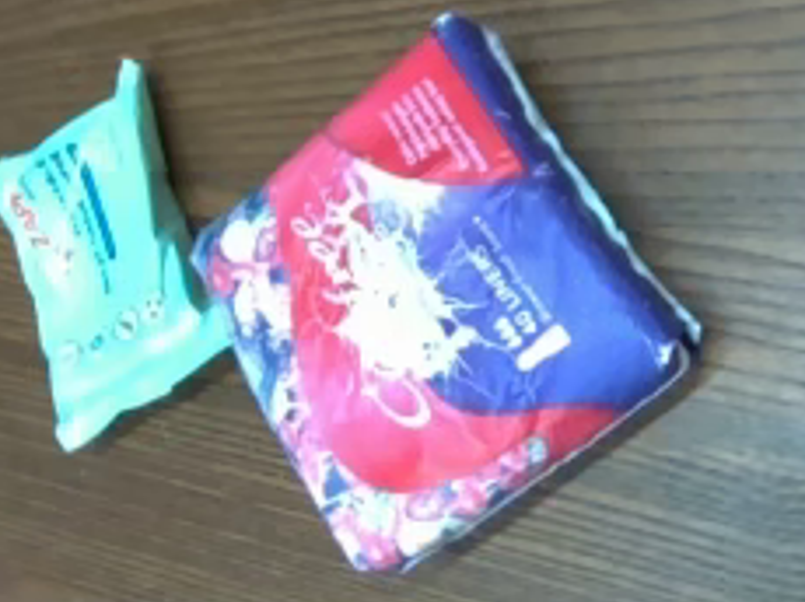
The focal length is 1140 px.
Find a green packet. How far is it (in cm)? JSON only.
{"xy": [131, 327], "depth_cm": 42.1}
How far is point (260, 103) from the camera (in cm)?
44.4
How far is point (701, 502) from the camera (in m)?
0.358
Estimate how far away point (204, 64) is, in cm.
45.8
